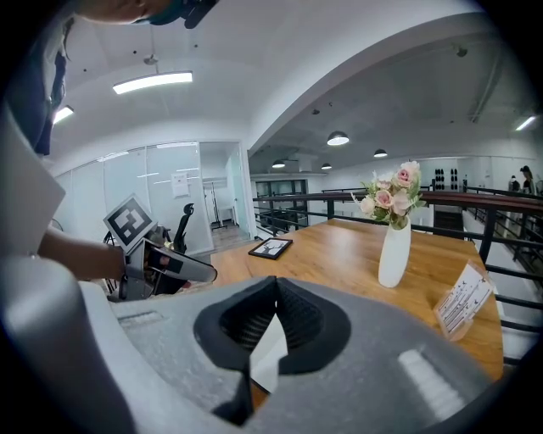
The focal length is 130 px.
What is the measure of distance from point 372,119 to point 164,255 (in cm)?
491.2

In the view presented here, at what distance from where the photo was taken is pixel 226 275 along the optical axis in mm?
445

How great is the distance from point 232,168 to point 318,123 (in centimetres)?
288.7

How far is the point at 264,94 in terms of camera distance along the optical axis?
1884mm

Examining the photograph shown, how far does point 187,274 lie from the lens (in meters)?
0.166

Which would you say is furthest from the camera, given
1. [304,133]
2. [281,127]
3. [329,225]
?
[304,133]

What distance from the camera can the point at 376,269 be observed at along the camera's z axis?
0.353m

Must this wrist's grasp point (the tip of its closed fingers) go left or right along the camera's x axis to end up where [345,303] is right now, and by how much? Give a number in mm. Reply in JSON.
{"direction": "right", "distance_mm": 49}

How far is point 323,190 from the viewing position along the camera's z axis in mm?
6470

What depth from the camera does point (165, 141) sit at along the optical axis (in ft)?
6.379

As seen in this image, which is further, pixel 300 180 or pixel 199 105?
pixel 300 180

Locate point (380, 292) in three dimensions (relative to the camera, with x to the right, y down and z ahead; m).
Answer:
(0.294, 0.216, 0.261)

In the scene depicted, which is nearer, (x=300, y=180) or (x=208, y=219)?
(x=208, y=219)

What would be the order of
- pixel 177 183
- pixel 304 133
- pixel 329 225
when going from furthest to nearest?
1. pixel 304 133
2. pixel 177 183
3. pixel 329 225

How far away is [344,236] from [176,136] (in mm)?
3275

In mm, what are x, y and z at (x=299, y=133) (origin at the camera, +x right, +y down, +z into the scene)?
(872, -2727, 3887)

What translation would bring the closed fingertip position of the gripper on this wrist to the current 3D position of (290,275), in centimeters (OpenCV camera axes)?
(6.3, 16.0, 30.7)

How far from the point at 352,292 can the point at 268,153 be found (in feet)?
17.947

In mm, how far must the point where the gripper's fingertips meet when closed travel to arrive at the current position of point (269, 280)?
12

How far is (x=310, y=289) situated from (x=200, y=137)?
3.198 meters

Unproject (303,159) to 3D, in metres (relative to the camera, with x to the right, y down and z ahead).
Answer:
(1.261, -2.345, 5.233)

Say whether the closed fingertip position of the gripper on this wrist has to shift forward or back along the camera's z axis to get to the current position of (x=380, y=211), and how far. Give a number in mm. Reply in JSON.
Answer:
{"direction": "forward", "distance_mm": 135}

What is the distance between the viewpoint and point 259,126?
7.187ft

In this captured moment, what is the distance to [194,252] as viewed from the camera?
2.522 metres

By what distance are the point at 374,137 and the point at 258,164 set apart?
4615 mm

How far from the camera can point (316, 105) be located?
251.8 centimetres

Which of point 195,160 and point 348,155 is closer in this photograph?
point 195,160
